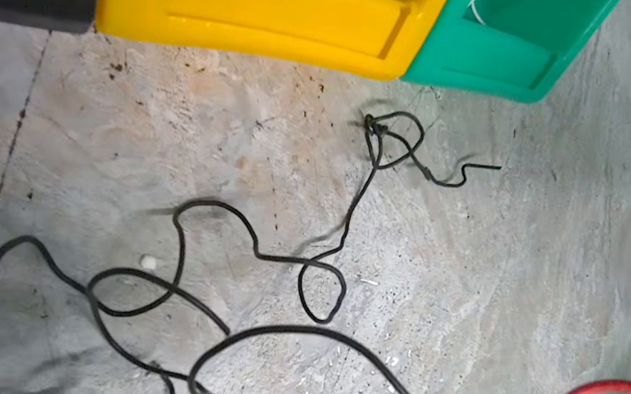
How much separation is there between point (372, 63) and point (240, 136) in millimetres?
58

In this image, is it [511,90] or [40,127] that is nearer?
[40,127]

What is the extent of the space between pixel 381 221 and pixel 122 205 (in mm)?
121

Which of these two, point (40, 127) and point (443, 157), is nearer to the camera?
point (40, 127)

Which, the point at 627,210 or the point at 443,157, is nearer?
the point at 443,157

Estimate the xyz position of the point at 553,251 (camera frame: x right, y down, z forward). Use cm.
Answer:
(18.0, 3.9, 34.8)

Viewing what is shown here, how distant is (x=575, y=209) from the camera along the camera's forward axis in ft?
1.223

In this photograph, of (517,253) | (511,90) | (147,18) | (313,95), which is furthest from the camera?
(517,253)

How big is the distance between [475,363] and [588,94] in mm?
250

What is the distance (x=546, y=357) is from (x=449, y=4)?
0.824 feet

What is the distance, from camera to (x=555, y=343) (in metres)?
0.338

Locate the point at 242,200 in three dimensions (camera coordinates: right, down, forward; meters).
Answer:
(-0.028, 0.003, 0.194)

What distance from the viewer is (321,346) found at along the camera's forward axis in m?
0.208

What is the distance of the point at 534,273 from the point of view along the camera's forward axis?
32.7 cm

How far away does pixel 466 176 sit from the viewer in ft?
0.941

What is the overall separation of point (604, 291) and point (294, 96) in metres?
0.343

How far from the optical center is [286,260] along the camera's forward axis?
20.3 cm

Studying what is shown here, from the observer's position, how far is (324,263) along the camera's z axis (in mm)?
214

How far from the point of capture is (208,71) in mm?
193

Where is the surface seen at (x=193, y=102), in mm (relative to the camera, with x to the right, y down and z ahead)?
(-44, -30, 188)

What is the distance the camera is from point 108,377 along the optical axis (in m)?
0.156

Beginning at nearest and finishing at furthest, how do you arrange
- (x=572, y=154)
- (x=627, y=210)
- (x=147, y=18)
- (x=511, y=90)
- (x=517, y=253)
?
(x=147, y=18), (x=511, y=90), (x=517, y=253), (x=572, y=154), (x=627, y=210)

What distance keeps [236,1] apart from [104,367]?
0.377ft
